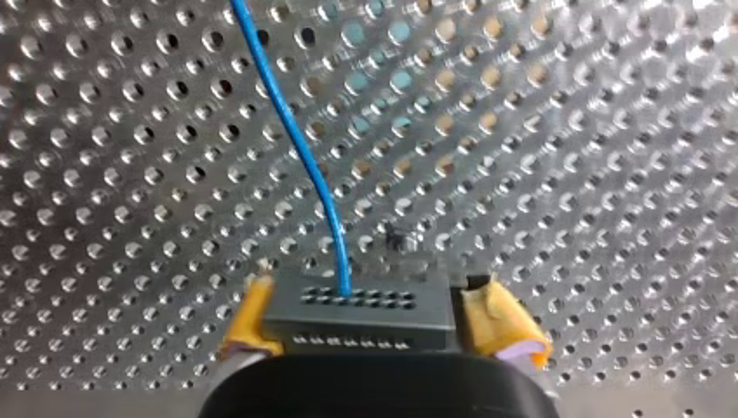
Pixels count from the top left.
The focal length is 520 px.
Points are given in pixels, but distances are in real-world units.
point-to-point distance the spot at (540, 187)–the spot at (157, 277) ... 204 mm
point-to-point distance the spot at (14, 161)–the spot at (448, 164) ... 209 mm
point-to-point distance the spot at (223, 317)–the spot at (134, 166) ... 94 mm
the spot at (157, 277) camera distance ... 282 mm
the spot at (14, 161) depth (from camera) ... 254 mm
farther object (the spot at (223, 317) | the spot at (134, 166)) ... the spot at (223, 317)
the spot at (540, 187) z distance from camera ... 254 mm
